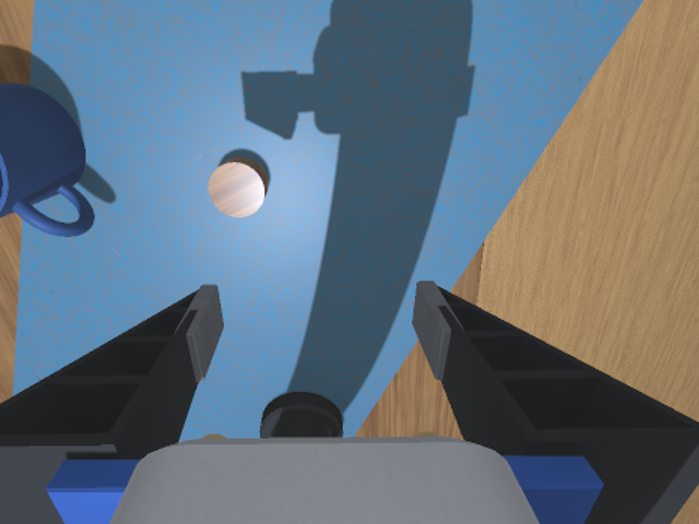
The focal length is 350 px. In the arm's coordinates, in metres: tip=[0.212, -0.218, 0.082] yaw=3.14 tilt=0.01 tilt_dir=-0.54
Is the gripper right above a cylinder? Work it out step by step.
Cylinder: pixel (238, 186)
Going straight down, the gripper lands at: (317, 188)
Offset right in the picture: about -0.058 m
Offset up in the picture: about 0.008 m
Picture right, in the arm's axes = (cos(yaw), sin(yaw)) = (cos(3.14), sin(3.14)) = (-1.000, 0.002)
Picture up, in the arm's axes = (-sin(yaw), cos(yaw)) = (-0.002, -1.000)
Move = offset right * picture right + offset up * picture up = -0.058 * (-1.000, 0.002) + 0.008 * (-0.002, -1.000) = (0.058, -0.008) m
New position = tip + move = (0.212, -0.218) + (0.058, -0.008) = (0.270, -0.226) m
Distance to move = sqrt(0.058^2 + (-0.008)^2) = 0.059 m
Lined up (within 0.02 m)? 0.059 >= 0.02, so no
